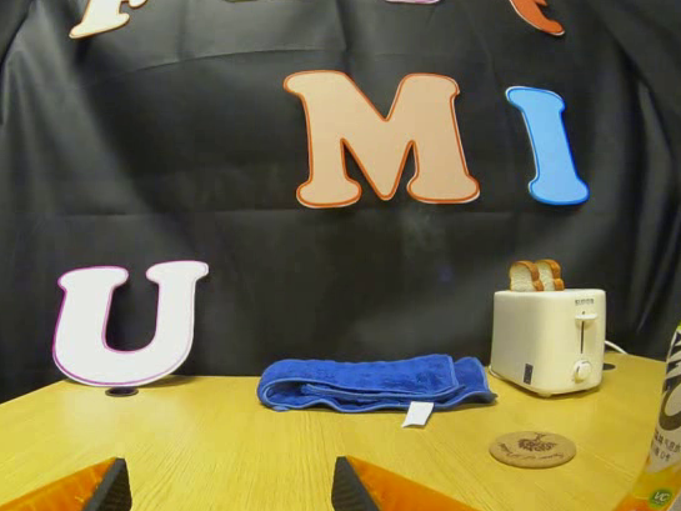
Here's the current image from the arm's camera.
The range from the camera to the folded blue towel at pixel <371, 381> is 56cm.
The cream toaster at pixel <549, 337> sits 53cm from the camera.
Of the coaster at pixel <531, 449> and the spot at pixel <56, 59>, the one with the larger depth is the spot at pixel <56, 59>.
The distance separating the coaster at pixel <531, 449> and the folded blue towel at pixel <371, 381> is roughly 28cm.
The spot at pixel <76, 314> lies at roughly 63cm from the camera.
Between the spot at pixel <381, 9> and the spot at pixel <160, 356>, the object deeper in the scene is the spot at pixel <381, 9>.
Relative to the camera, the spot at pixel <471, 46> sits at a depth of 82cm.
The 3D distance between the cream toaster at pixel <549, 337> and the spot at pixel <160, 356> comes to 63cm.
